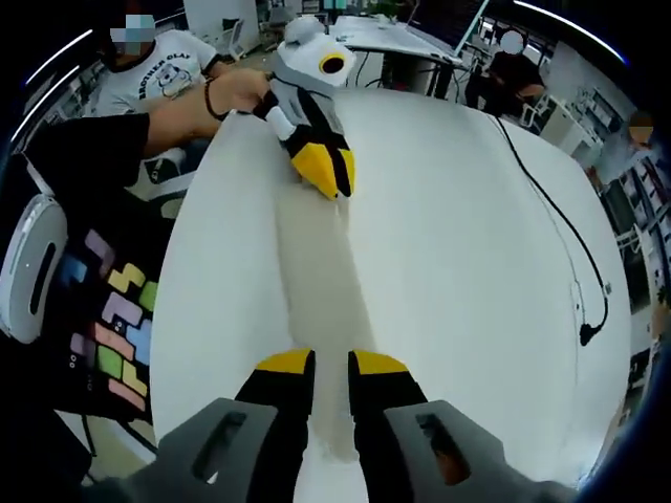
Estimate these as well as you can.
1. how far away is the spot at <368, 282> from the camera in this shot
19.6 cm
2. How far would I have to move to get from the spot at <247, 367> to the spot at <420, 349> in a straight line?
15.1 cm
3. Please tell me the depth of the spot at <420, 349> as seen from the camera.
16.9 cm
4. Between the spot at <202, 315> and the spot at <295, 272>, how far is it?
10.1 cm
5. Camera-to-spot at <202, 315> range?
17.9 cm
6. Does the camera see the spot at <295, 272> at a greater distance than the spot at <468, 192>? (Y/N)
N
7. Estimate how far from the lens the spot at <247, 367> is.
16.1 cm
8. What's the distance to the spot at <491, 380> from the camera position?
14.9 cm
